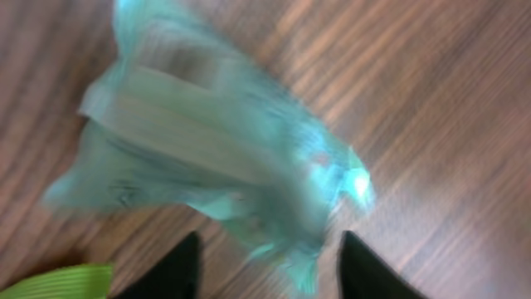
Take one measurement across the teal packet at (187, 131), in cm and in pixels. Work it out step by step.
Real span ≈ 15.4 cm
Edges: (86, 94), (373, 200)
Span in the image = sqrt((373 - 86)^2 + (200 - 94)^2) = 306 px
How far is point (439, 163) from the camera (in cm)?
16.0
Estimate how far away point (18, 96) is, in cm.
10.3
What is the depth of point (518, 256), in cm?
21.0
